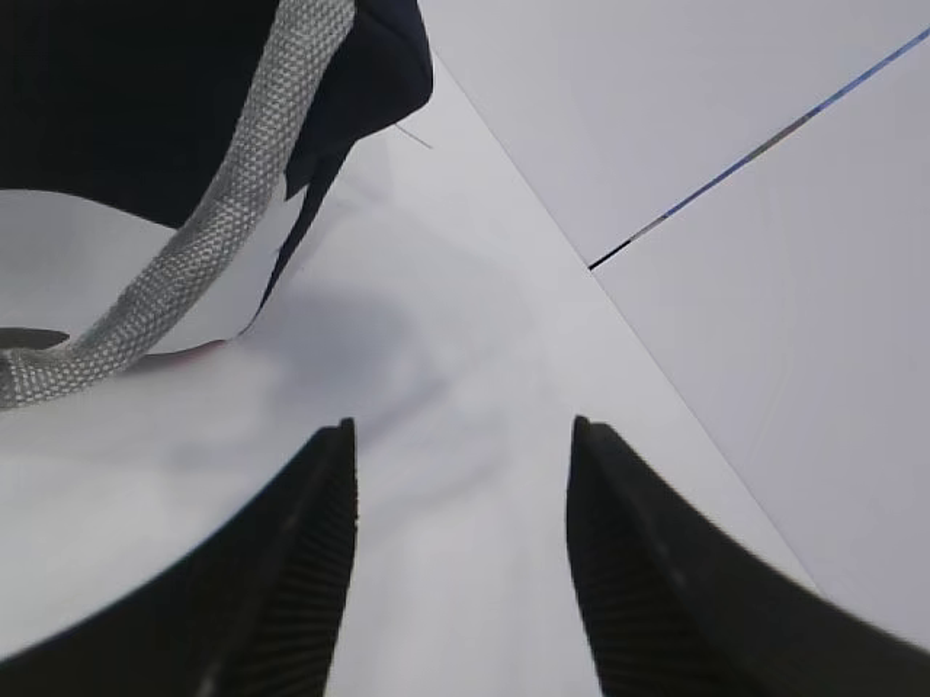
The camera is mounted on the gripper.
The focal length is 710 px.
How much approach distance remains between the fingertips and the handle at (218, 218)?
8.4 cm

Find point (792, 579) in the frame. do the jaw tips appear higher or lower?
higher

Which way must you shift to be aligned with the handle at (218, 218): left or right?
left

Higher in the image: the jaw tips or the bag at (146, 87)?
the bag at (146, 87)

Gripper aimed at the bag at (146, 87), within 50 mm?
no

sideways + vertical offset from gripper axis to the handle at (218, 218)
6.2 cm left, 2.0 cm up

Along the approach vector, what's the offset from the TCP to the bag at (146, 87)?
9.5 cm

